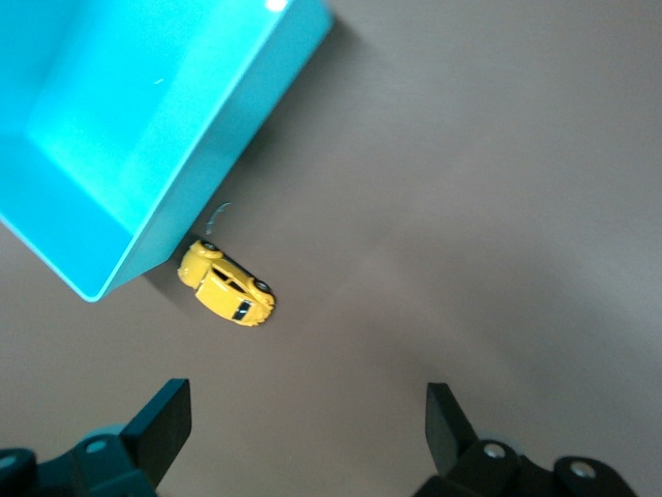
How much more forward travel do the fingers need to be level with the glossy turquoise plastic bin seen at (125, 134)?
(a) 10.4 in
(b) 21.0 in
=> (a)
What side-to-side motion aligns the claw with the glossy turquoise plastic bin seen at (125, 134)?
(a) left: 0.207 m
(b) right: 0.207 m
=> (a)
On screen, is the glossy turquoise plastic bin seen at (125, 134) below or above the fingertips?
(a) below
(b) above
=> (b)
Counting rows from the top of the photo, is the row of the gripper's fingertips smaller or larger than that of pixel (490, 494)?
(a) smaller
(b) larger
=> (a)
